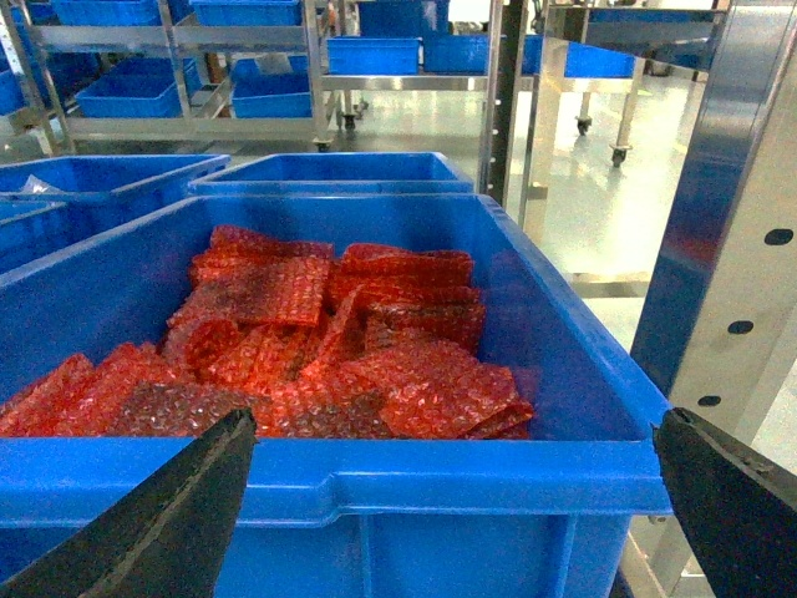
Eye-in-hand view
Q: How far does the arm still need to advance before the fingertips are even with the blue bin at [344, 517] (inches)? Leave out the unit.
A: 1.1
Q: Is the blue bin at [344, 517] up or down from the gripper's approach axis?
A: down
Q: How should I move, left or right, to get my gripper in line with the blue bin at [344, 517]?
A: left
